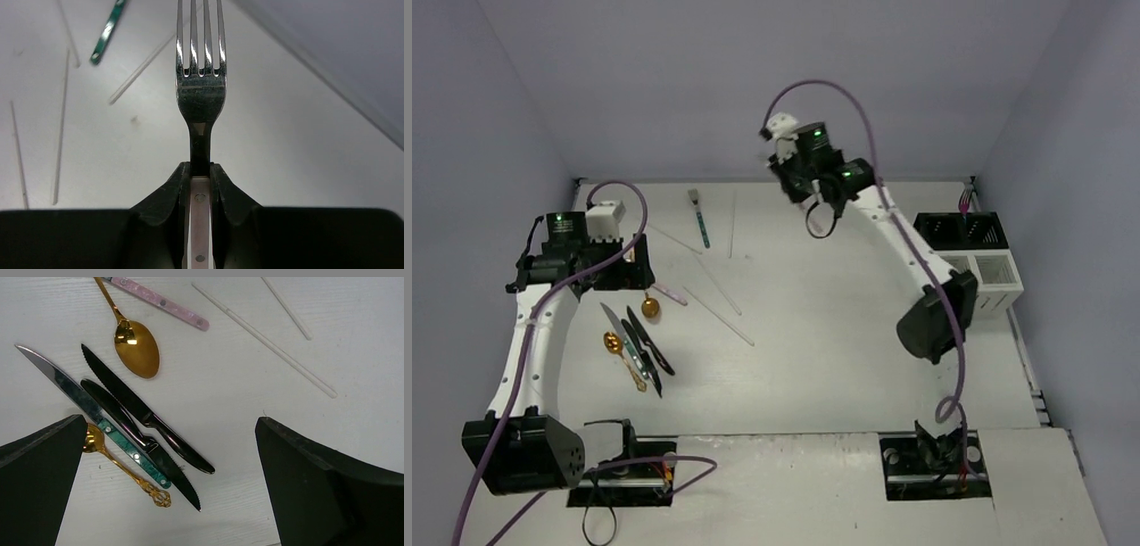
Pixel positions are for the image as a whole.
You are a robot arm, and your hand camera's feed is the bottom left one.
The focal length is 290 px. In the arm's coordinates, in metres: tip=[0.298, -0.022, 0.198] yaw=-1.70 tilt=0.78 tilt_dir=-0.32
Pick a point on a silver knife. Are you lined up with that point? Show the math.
Silver knife: at (62, 385)
Going straight down, the gripper lands at: (146, 384)
Gap right in the image ≈ -0.092 m
Gap up in the image ≈ 0.001 m
Image right, in the arm's axes = (cos(yaw), sin(yaw)) = (cos(-1.70), sin(-1.70)) = (-0.129, -0.992)
Image up, in the arm's axes = (-sin(yaw), cos(yaw)) = (0.992, -0.129)
Move = gap right · image right + gap up · image up = -0.092 · (-0.129, -0.992) + 0.001 · (0.992, -0.129) = (0.013, 0.091) m
Goal = tip + move = (0.298, -0.022) + (0.013, 0.091) = (0.311, 0.069) m
Distance to move = √(0.013² + 0.091²) = 0.092 m
Lined up (within 0.02 m)? 0.092 ≥ 0.02, so no
